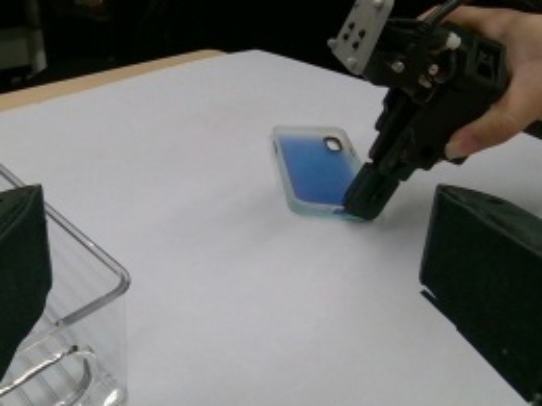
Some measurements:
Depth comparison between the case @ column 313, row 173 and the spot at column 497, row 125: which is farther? Looks like the case @ column 313, row 173.
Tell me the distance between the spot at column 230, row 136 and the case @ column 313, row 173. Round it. ~10 cm
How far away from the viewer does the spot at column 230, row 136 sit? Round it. Estimated at 46 cm.
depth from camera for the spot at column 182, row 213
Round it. Around 33 cm.
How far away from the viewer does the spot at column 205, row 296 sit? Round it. The camera is 26 cm from the spot at column 205, row 296.
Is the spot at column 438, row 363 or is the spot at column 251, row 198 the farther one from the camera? That's the spot at column 251, row 198.
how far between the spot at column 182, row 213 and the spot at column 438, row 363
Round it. About 19 cm, straight-line.
